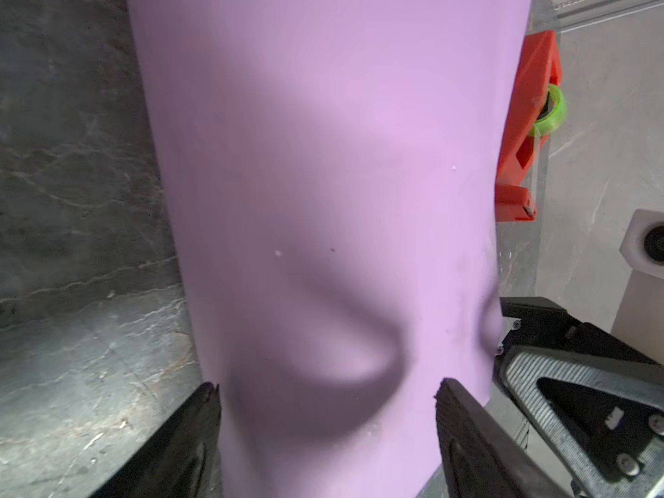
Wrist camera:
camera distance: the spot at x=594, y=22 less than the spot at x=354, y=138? nope
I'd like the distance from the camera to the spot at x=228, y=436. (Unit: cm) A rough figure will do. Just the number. 12
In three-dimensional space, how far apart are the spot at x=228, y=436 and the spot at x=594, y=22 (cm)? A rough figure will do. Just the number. 82
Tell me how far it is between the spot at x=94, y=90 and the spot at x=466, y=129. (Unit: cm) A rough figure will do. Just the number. 12
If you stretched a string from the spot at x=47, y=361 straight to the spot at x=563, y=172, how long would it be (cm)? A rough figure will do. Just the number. 76
